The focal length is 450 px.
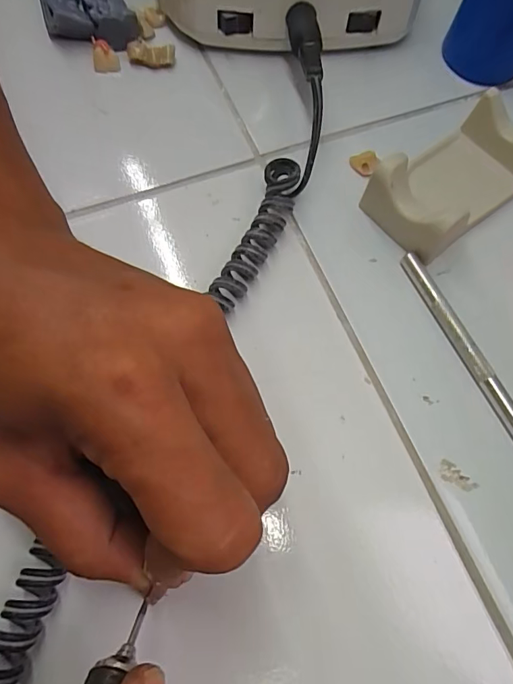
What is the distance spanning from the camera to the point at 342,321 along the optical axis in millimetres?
210

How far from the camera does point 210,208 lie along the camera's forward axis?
0.22 m

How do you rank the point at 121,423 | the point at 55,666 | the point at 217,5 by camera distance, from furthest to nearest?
1. the point at 217,5
2. the point at 55,666
3. the point at 121,423

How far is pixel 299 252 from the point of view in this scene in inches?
8.60

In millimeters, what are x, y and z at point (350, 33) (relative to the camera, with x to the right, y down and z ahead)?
(53, -174, 245)

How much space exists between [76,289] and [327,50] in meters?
0.22

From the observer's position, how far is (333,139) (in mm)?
243

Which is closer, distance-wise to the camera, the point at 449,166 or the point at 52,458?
the point at 52,458

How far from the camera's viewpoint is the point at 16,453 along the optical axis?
0.13m

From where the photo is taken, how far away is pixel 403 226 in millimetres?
203

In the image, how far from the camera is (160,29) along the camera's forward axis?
0.829 ft

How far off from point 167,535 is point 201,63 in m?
0.25

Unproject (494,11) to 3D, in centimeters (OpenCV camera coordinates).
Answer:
(12.8, -17.8, 23.2)

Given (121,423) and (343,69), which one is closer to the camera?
(121,423)

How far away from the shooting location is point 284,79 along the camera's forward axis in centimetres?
26.8

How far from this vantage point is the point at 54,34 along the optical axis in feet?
0.80

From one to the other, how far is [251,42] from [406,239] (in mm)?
143

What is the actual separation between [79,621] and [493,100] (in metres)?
0.29

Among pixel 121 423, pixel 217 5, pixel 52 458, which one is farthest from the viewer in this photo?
pixel 217 5

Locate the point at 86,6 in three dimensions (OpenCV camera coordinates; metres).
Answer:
(-0.090, -0.179, 0.235)

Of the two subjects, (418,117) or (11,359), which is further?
(418,117)

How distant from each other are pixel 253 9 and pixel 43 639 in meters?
0.29
